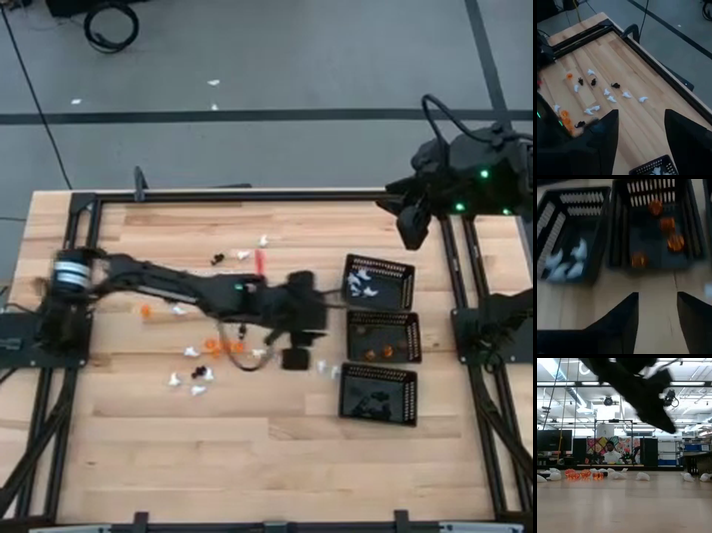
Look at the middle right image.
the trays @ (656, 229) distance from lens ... 256mm
